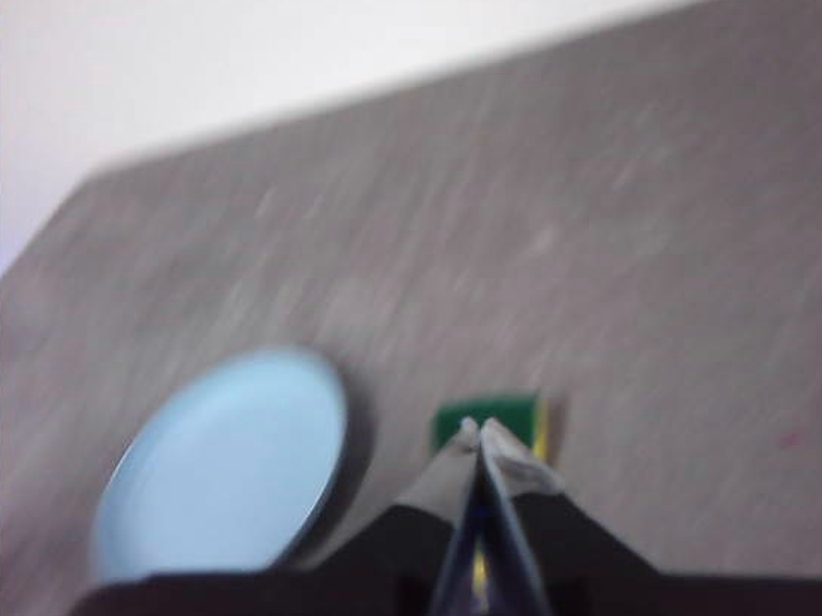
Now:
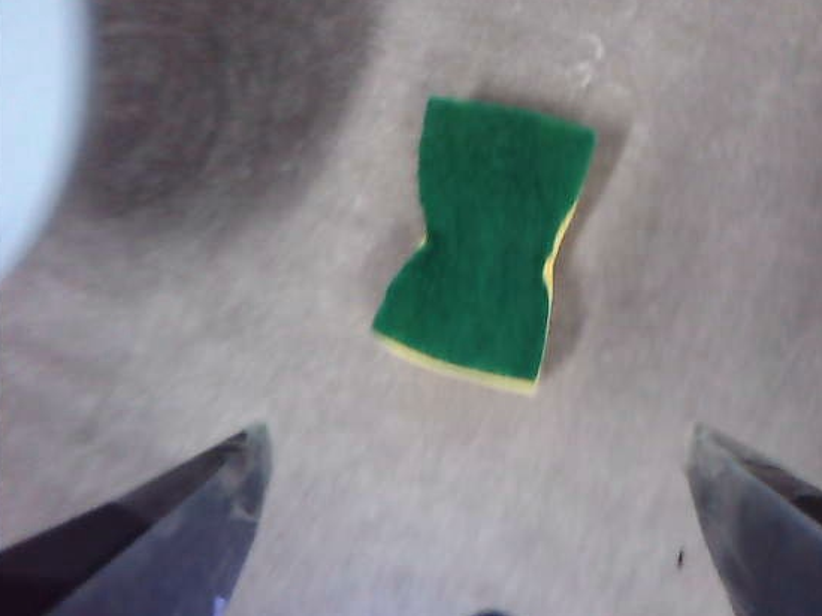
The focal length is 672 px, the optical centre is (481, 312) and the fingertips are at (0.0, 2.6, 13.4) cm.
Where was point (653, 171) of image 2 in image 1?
[591, 415]
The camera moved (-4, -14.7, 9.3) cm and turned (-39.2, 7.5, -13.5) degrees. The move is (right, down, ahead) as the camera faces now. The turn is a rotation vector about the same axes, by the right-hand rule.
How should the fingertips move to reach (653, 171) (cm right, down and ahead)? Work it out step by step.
Match in image 1: (591, 415)
Lens distortion: small
Without the rotation = (591, 415) rotated by (39.2, -7.5, 13.5) degrees = (538, -61)
Disparity in y = -61 - 171 = -232 px
Pixels from centre = -61 - 312 = -373 px
Depth = (focal length · move down - pixels from centre · move ahead) / disparity = (672 · (-14.7) - (-373) · 9.3) / (-232) = (-9878.4 - (-3468.9)) / (-232) = -6409.5 / (-232) = 27.6 cm
Right of the camera = (x - centre x) · depth / focal length = (653 - 481) · 27.6 / 672 = 7.1 cm
Down from the camera = (y - centre y) · depth / focal length = (171 - 312) · 27.6 / 672 = -5.8 cm
From the fingertips = (right, down, depth) - fingertips = (7.1, -5.8, 27.6) - (0.0, 2.6, 13.4) = (7.1, -8.4, 14.2) cm
Between the fingers? no
